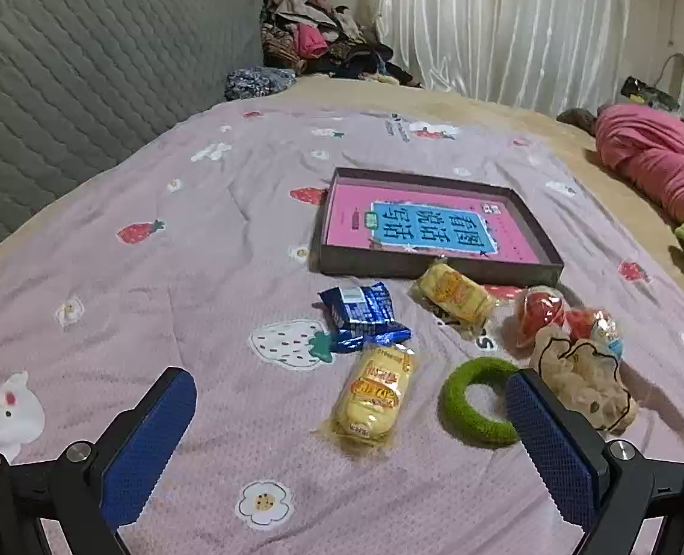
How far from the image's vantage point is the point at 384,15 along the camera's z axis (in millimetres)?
2127

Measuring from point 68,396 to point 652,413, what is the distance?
1.710ft

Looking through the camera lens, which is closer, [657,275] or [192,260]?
[192,260]

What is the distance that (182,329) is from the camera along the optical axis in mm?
315

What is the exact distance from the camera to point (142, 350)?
11.27 inches

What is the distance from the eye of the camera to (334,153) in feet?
2.236

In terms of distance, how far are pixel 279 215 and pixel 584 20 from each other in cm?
314.2

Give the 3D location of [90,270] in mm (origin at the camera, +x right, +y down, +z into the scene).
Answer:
(-284, -5, 350)

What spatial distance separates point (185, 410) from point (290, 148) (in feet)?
2.174

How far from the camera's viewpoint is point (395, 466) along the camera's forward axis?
0.742ft

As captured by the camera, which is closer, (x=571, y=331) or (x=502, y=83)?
(x=571, y=331)

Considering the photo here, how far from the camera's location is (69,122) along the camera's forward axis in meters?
0.518

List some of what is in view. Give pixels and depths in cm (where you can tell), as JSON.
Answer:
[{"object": "shallow box", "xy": [420, 228], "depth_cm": 50.3}, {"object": "green ring", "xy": [468, 413]}, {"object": "blue foil packet", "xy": [362, 318], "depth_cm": 32.5}]

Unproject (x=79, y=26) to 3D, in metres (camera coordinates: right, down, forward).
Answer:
(-0.529, -0.489, 0.469)

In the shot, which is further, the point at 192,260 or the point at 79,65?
the point at 79,65

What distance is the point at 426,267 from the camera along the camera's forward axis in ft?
1.349

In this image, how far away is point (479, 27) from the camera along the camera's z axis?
2098 mm

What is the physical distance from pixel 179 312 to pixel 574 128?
5.944 feet
